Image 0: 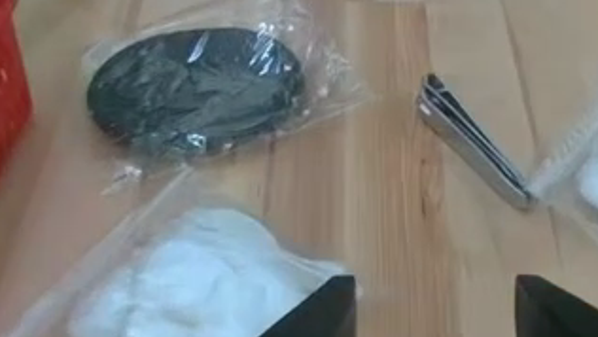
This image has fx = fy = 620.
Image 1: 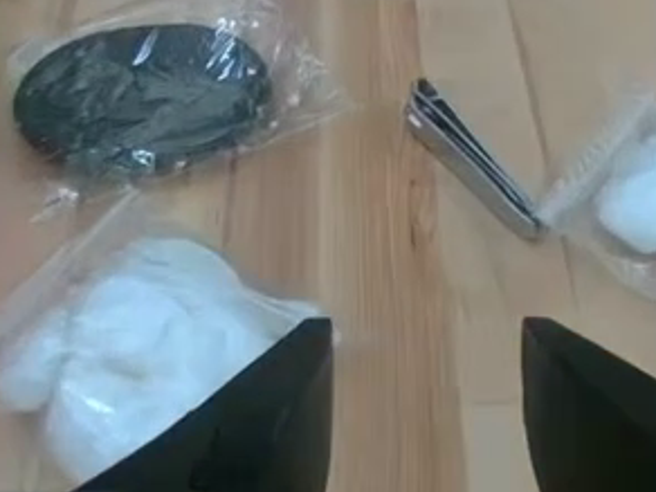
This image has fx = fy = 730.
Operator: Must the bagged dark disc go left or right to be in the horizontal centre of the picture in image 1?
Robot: Right
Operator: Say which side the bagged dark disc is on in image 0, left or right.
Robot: Left
